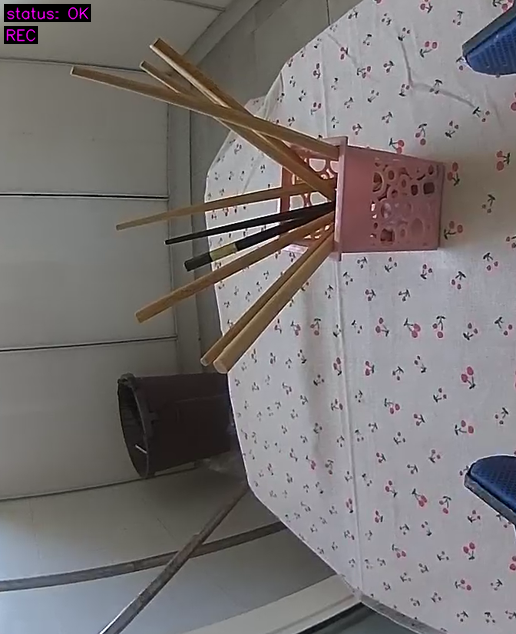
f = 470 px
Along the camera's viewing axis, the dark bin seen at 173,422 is 105.7 cm out.
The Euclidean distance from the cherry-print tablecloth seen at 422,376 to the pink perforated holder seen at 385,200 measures 15.0 cm.
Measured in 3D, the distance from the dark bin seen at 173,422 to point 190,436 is 5.5 cm.
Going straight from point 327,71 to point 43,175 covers 100.0 cm.
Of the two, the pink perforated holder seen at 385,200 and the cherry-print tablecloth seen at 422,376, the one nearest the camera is the pink perforated holder.
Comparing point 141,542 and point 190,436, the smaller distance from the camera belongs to point 141,542.
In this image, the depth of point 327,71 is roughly 42.8 cm.
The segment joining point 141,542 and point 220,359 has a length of 87.7 cm.
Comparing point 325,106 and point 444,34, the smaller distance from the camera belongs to point 444,34.
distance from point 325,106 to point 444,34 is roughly 15.8 cm
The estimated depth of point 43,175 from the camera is 116.5 cm.
